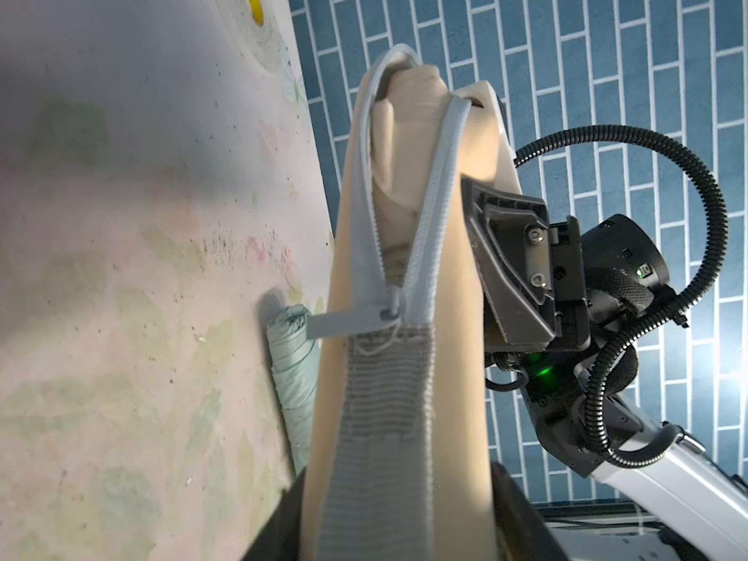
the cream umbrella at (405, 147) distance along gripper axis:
2.2 inches.
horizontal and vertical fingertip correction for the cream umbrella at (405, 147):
0.0 inches right and 2.7 inches up.
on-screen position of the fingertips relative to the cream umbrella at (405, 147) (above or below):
Below.
